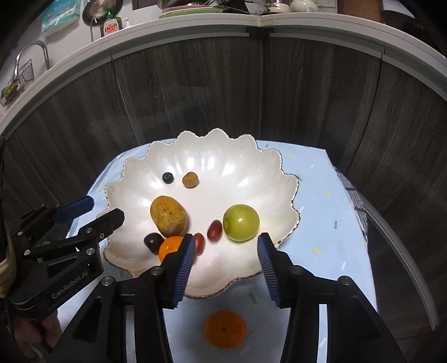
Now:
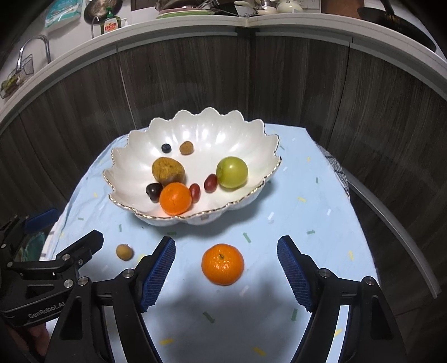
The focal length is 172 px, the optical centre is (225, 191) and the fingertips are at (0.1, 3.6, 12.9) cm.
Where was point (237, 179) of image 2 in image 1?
[246, 233]
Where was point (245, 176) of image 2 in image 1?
[256, 229]
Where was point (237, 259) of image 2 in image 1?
[240, 329]
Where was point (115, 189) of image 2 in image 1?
[110, 240]
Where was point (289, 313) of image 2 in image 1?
out of view
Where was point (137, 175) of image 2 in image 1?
[134, 212]
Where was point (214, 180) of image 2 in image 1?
[220, 229]
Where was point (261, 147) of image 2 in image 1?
[276, 187]
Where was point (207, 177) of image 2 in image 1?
[211, 223]
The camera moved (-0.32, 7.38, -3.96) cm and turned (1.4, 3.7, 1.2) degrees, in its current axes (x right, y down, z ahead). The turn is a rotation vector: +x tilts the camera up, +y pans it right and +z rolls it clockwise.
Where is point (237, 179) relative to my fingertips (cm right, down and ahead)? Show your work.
In image 1: (246, 233)
Lens distortion: small
Without the rotation = (246, 233) rotated by (-1.4, -3.7, -1.2) degrees = (236, 237)
Parallax in y = 237 - 179 = 58 px
Pixels from centre = 237 - 191 = 46 px
Depth = (focal length × move down - pixels from centre × move ahead) / parallax = (172 × 7.38 - 46 × (-3.96)) / 58 = (1269.36 - (-182.16)) / 58 = 1451.52 / 58 = 25.0 cm
Right of the camera = (x - centre x) × depth / focal length = (237 - 225) × 25.0 / 172 = 1.7 cm
Down from the camera = (y - centre y) × depth / focal length = (179 - 191) × 25.0 / 172 = -1.7 cm
Offset = (right, down, depth) - fingertips = (1.7, -1.7, 25.0) - (0.1, 3.6, 12.9) = (1.6, -5.3, 12.1) cm
If I closed now, would that point be between the fingertips? no
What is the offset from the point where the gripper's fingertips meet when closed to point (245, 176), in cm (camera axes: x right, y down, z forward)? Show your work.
In image 1: (256, 229)
Lens distortion: small
Without the rotation = (256, 229) rotated by (-1.4, -3.7, -1.2) degrees = (246, 233)
Parallax in y = 233 - 176 = 57 px
Pixels from centre = 233 - 191 = 42 px
Depth = (focal length × move down - pixels from centre × move ahead) / parallax = (172 × 7.38 - 42 × (-3.96)) / 57 = (1269.36 - (-166.32)) / 57 = 1435.68 / 57 = 25.2 cm
Right of the camera = (x - centre x) × depth / focal length = (245 - 225) × 25.2 / 172 = 2.9 cm
Down from the camera = (y - centre y) × depth / focal length = (176 - 191) × 25.2 / 172 = -2.2 cm
Offset = (right, down, depth) - fingertips = (2.9, -2.2, 25.2) - (0.1, 3.6, 12.9) = (2.8, -5.8, 12.3) cm
If I closed now, would that point be between the fingertips? no
